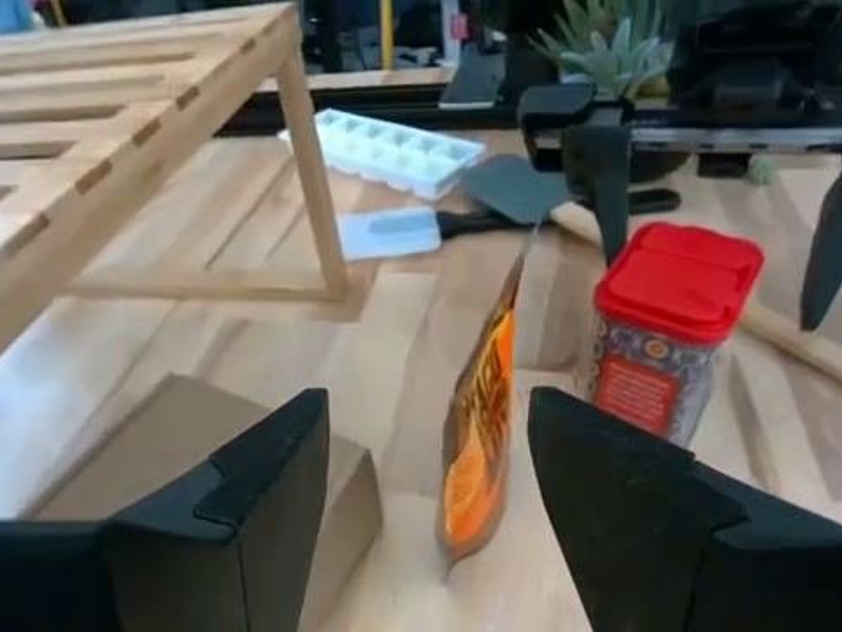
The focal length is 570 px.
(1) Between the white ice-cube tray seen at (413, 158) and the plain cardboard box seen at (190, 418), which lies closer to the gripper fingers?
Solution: the plain cardboard box
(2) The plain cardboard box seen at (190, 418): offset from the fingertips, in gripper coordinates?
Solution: 8.4 cm to the left / 6.3 cm down / 11.3 cm forward
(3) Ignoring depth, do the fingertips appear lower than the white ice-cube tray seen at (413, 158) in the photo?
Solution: yes
